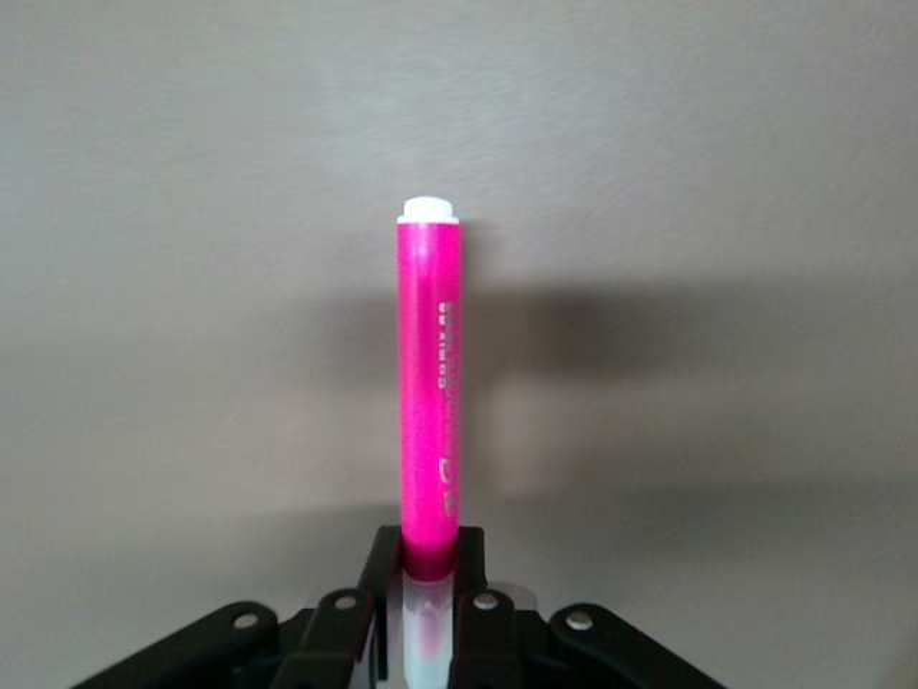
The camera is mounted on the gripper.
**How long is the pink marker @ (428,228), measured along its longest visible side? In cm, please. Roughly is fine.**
I make the pink marker @ (428,228) about 10 centimeters.

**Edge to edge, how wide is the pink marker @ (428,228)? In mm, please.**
15 millimeters or so.

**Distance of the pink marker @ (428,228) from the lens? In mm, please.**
Its depth is about 130 millimeters.

